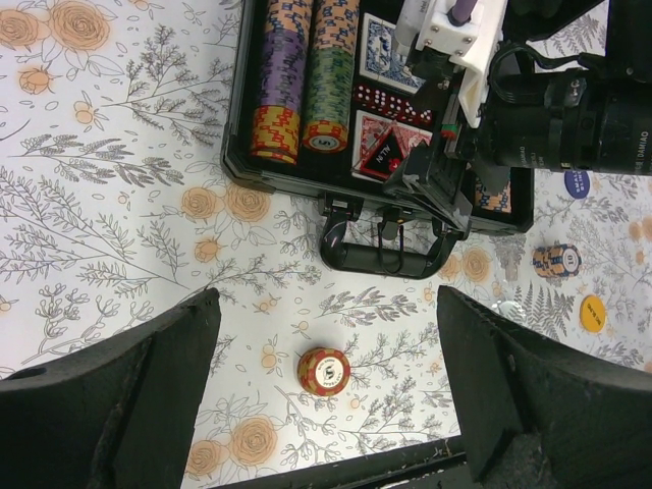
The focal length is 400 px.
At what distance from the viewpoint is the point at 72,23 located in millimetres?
301

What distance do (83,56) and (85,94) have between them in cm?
3.0

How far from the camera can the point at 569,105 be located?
213 millimetres

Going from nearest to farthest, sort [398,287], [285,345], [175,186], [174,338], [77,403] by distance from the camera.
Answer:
[77,403], [174,338], [175,186], [285,345], [398,287]

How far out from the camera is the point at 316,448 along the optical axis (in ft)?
1.147

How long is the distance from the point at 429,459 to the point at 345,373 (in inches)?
5.86

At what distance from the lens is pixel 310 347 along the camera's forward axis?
0.356 metres

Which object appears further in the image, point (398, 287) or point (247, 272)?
point (398, 287)

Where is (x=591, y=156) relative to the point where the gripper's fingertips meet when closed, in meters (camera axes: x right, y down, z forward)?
(0.146, -0.069, 0.070)

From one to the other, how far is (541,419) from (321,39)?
348 mm

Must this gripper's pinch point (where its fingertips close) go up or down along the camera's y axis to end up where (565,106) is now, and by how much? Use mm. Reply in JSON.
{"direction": "up", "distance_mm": 95}

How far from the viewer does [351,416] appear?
1.204 ft

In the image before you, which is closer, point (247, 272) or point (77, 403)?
point (77, 403)

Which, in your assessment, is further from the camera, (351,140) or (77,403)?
(351,140)

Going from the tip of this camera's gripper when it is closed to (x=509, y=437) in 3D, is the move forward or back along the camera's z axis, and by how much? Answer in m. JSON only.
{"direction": "back", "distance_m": 0.060}

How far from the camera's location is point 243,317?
1.098 ft

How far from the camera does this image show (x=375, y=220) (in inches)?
15.62

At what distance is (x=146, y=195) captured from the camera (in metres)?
0.312

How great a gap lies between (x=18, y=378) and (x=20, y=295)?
0.260m

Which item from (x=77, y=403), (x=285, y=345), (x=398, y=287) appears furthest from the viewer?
(x=398, y=287)

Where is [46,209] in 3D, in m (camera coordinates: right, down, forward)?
(-0.205, -0.026, 0.283)

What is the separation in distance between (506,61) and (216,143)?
8.99 inches

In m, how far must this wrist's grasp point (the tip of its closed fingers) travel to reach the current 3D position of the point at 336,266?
0.211

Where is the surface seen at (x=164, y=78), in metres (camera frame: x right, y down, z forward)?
(-0.138, -0.137, 0.325)

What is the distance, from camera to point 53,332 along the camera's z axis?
27.8cm

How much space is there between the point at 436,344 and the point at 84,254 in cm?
33.0

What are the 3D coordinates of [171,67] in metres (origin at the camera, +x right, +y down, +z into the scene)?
(-0.133, -0.148, 0.329)
